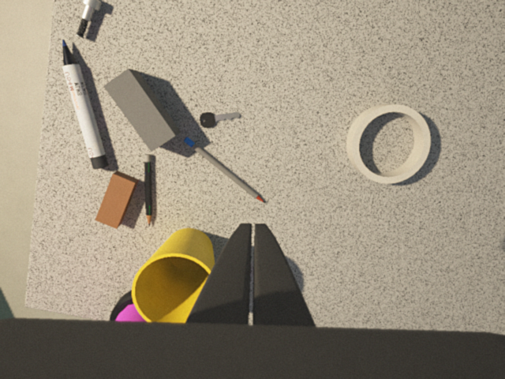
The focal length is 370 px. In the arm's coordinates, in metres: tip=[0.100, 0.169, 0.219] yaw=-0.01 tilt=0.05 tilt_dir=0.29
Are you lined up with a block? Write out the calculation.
Block: pixel (142, 108)
Spot straight below the gripper: (244, 149)
Error right in the image ≈ -0.110 m
Error up in the image ≈ 0.047 m
Image right, in the arm's axes = (cos(yaw), sin(yaw)) = (cos(-0.01), sin(-0.01)) = (1.000, -0.010)
Image up, in the arm's axes = (-sin(yaw), cos(yaw)) = (0.010, 1.000)
Move = error right · image right + error up · image up = -0.110 · (1.000, -0.010) + 0.047 · (0.010, 1.000) = (-0.110, 0.048) m
New position = tip + move = (0.100, 0.169) + (-0.110, 0.048) = (-0.010, 0.217) m
Distance to move = √((-0.110)² + 0.048²) = 0.120 m
Lined up (within 0.02 m)? 0.120 ≥ 0.02, so no
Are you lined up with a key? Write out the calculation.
Key: pixel (214, 118)
Spot straight below the gripper: (244, 149)
Error right in the image ≈ -0.036 m
Error up in the image ≈ 0.036 m
Image right, in the arm's axes = (cos(yaw), sin(yaw)) = (cos(-0.01), sin(-0.01)) = (1.000, -0.010)
Image up, in the arm's axes = (-sin(yaw), cos(yaw)) = (0.010, 1.000)
Move = error right · image right + error up · image up = -0.036 · (1.000, -0.010) + 0.036 · (0.010, 1.000) = (-0.036, 0.036) m
New position = tip + move = (0.100, 0.169) + (-0.036, 0.036) = (0.064, 0.205) m
Distance to move = √((-0.036)² + 0.036²) = 0.051 m
Lined up (within 0.02 m)? 0.051 ≥ 0.02, so no
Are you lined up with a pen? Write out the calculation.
Pen: pixel (222, 169)
Spot straight below the gripper: (244, 149)
Error right in the image ≈ -0.026 m
Error up in the image ≈ -0.024 m
Image right, in the arm's axes = (cos(yaw), sin(yaw)) = (cos(-0.01), sin(-0.01)) = (1.000, -0.010)
Image up, in the arm's axes = (-sin(yaw), cos(yaw)) = (0.010, 1.000)
Move = error right · image right + error up · image up = -0.026 · (1.000, -0.010) + (-0.024) · (0.010, 1.000) = (-0.026, -0.024) m
New position = tip + move = (0.100, 0.169) + (-0.026, -0.024) = (0.074, 0.145) m
Distance to move = √((-0.026)² + (-0.024)²) = 0.035 m
Lined up (within 0.02 m)? 0.035 ≥ 0.02, so no
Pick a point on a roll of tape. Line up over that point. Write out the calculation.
Roll of tape: pixel (414, 155)
Spot straight below the gripper: (244, 149)
Error right in the image ≈ 0.205 m
Error up in the image ≈ -0.003 m
Image right, in the arm's axes = (cos(yaw), sin(yaw)) = (cos(-0.01), sin(-0.01)) = (1.000, -0.010)
Image up, in the arm's axes = (-sin(yaw), cos(yaw)) = (0.010, 1.000)
Move = error right · image right + error up · image up = 0.205 · (1.000, -0.010) + (-0.003) · (0.010, 1.000) = (0.205, -0.005) m
New position = tip + move = (0.100, 0.169) + (0.205, -0.005) = (0.305, 0.164) m
Distance to move = √(0.205² + (-0.005)²) = 0.205 m
Lined up already (within 0.02 m)? 0.205 ≥ 0.02, so no
